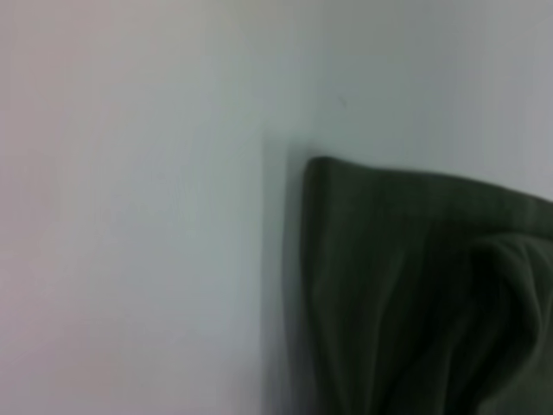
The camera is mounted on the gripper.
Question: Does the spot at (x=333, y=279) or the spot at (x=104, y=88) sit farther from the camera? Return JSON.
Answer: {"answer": "spot at (x=333, y=279)"}

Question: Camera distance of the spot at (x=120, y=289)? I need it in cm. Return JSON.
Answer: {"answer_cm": 15.6}

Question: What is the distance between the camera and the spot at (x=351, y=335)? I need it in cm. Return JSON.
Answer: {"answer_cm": 20.0}

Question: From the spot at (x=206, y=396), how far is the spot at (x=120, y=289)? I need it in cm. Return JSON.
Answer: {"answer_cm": 4.5}

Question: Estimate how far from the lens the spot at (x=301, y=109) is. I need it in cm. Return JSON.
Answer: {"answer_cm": 19.5}

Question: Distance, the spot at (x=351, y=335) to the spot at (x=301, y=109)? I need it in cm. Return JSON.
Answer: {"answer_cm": 8.7}

